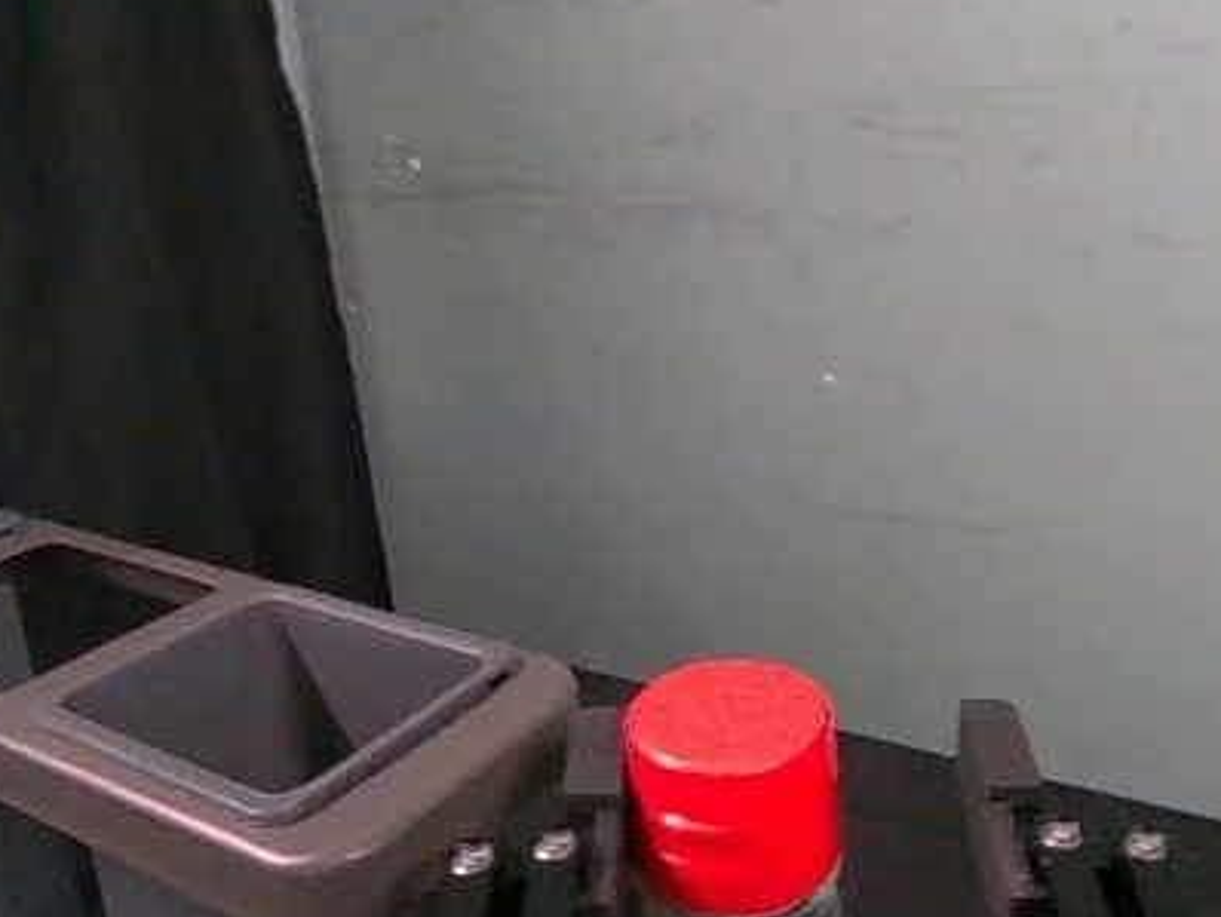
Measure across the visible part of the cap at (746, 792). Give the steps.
True span ≈ 2.9 cm
Opposite edges: (630, 800), (838, 787)
Span in pixels = √((838 - 630)² + (800 - 787)²) = 208 px
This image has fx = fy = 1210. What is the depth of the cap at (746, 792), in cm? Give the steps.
Distance = focal length × true span / span in pixels = 1210 × 2.9 / 208 = 16.9 cm
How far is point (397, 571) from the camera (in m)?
1.009
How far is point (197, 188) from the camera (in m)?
0.891
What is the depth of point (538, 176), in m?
0.840
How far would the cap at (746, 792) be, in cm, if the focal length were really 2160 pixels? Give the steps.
Distance = focal length × true span / span in pixels = 2160 × 2.9 / 208 = 30.1 cm
